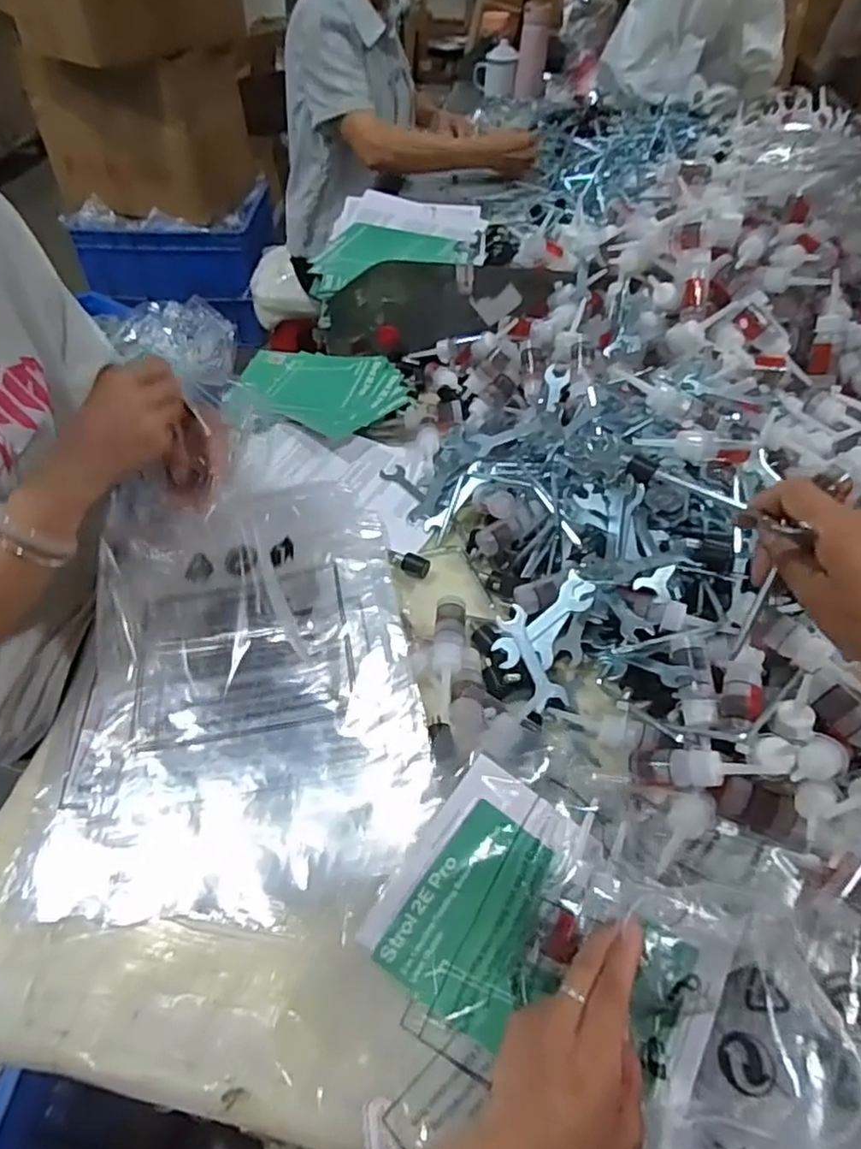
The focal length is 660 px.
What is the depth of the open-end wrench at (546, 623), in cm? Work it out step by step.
Opposite edges: (575, 569), (508, 670)
True size parallel to the image plane ~ 10.1 cm
Size in the image = sqrt((575 - 508)**2 + (670 - 569)**2) = 121 px
Depth = focal length * true size / size in the image = 660 * 10.1 / 121 = 55.1 cm
